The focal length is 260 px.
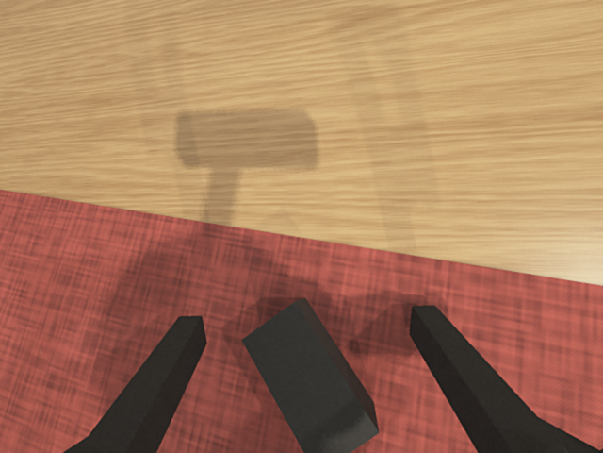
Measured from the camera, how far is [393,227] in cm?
11.8

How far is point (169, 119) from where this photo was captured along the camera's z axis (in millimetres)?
154

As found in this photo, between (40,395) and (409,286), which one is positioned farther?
(40,395)

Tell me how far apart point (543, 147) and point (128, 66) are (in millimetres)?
231

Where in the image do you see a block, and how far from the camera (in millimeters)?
(312, 381), 91 millimeters

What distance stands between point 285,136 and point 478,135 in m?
0.090

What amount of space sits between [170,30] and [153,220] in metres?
0.124

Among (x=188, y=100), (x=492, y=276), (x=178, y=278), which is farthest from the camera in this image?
(x=188, y=100)

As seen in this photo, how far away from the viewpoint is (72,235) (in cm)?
15.0

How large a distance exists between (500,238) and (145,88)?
0.206 m

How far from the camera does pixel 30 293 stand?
14.8 cm

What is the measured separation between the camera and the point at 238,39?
0.156 metres

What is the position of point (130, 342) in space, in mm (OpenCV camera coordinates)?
(-85, 57, 131)

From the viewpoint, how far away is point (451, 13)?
0.133 metres

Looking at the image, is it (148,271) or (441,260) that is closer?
(441,260)

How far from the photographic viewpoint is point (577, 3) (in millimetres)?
122

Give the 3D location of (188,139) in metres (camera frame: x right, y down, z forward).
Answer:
(-0.063, -0.049, 0.149)

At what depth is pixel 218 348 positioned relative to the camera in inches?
4.79
